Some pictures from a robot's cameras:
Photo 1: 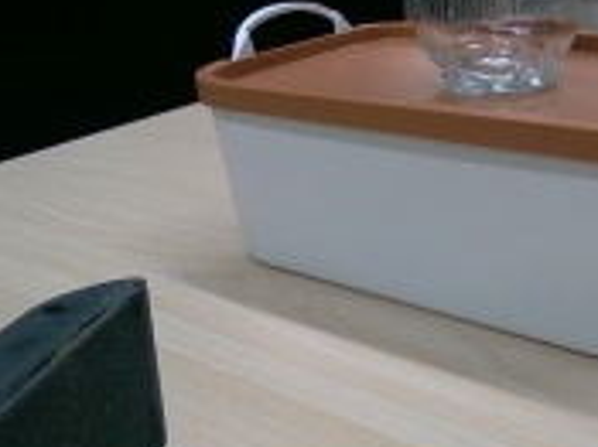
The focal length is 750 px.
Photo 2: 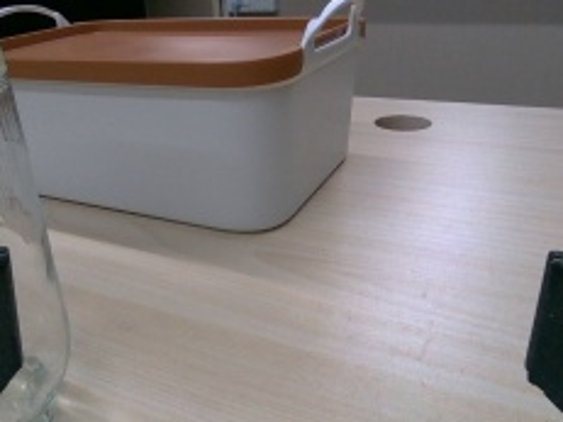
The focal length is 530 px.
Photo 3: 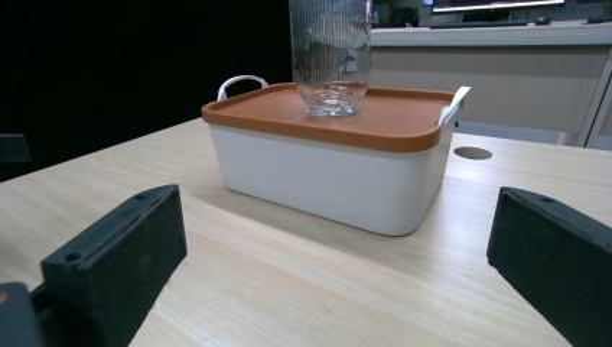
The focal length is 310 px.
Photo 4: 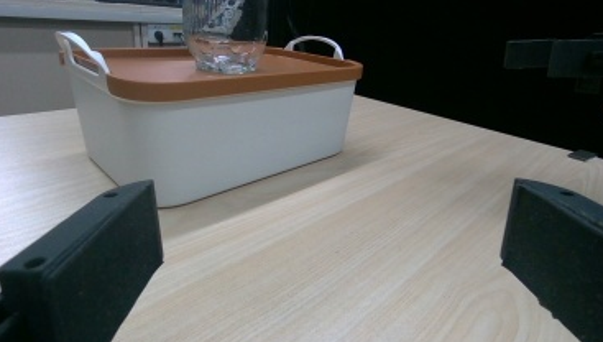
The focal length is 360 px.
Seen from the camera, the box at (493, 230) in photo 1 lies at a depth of 0.289 m.
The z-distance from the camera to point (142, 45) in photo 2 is 0.392 m.
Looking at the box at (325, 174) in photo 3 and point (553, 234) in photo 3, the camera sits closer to point (553, 234) in photo 3.
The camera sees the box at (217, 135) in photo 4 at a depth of 0.274 m.
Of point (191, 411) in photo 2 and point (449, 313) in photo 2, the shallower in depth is point (191, 411) in photo 2.
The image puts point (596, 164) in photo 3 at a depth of 0.393 m.
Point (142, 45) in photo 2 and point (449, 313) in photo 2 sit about 0.289 m from each other.
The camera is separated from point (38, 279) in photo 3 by 0.259 m.
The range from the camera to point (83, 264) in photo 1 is 0.437 m.
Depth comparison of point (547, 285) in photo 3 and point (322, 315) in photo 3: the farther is point (322, 315) in photo 3.
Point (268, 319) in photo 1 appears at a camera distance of 0.352 m.
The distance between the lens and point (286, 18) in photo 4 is 1.090 m.
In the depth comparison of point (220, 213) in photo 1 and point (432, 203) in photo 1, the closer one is point (432, 203) in photo 1.
